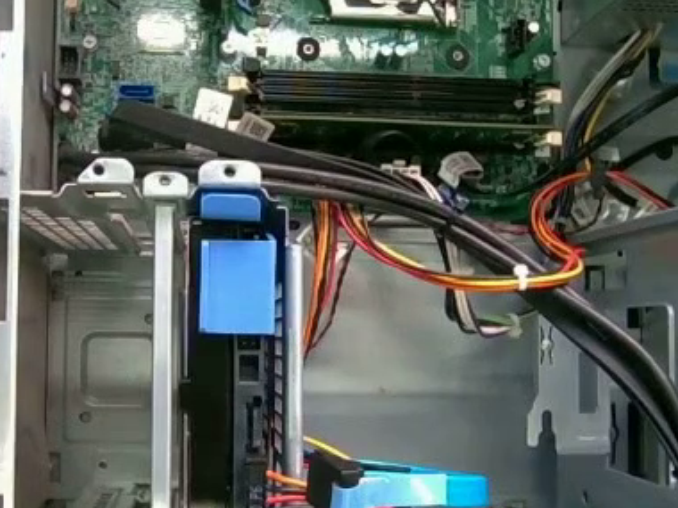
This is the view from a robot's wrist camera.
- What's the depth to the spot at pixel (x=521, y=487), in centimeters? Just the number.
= 36.5
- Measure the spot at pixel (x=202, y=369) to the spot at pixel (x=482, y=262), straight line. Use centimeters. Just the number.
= 14.1
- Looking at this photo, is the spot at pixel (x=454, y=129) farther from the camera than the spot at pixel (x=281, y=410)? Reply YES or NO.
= YES
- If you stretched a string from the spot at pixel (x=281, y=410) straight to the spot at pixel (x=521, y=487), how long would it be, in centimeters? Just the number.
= 21.0
